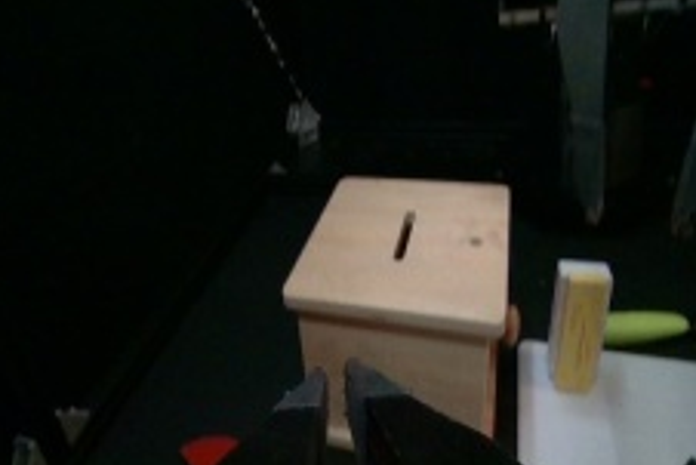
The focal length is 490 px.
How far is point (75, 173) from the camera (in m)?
0.386
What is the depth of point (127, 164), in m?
0.441
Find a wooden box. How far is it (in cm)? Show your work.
Position in the image: (404, 284)
Edges: (298, 316), (507, 301)
Size in pixels = √((507 − 298)² + (316 − 301)²) = 210 px
Physical size ≈ 13.4 cm
Distance from the camera = focal length × physical size ÷ size in pixels = 490 × 13.4 ÷ 210 = 31.3 cm
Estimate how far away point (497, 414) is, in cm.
37.0
